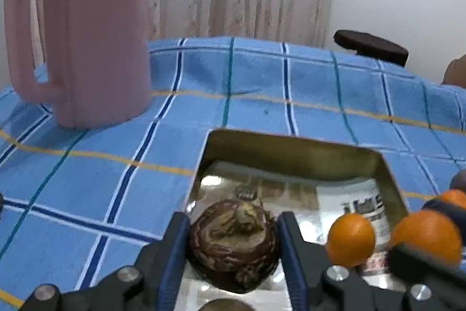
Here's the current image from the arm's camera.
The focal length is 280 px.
Wider than 2cm? I mean the mottled brown fruit seen at (234, 249).
A: No
B: Yes
-> B
Quick one: depth of the pink jug seen at (88, 30)?
A: 11.5cm
B: 52.1cm
C: 24.4cm
D: 111.2cm
-> C
Which is nearest the camera out of the open metal tin seen at (297, 151) and the small orange seen at (351, 240)?
A: the open metal tin
B: the small orange
-> B
